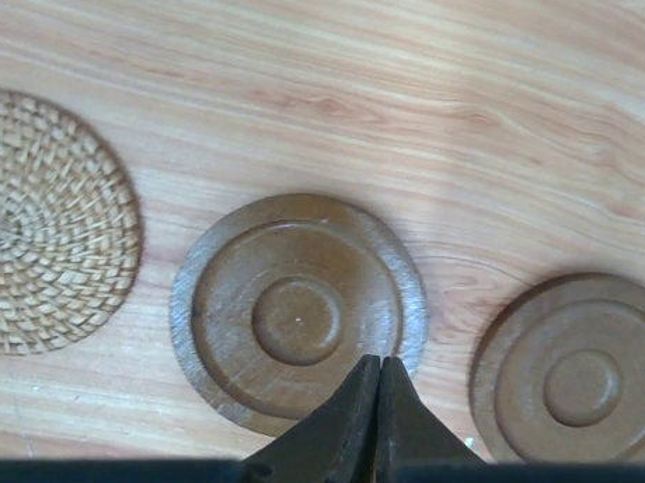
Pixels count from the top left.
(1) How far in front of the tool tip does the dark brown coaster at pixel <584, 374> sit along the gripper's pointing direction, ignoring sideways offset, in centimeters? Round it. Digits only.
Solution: 6
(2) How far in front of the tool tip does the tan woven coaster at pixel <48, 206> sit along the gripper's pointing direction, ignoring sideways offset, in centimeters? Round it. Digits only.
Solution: 9
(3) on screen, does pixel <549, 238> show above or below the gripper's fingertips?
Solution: above
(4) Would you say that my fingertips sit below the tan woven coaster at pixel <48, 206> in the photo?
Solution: yep
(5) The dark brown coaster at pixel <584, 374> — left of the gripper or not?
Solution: nope
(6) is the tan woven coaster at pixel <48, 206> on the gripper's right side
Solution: nope
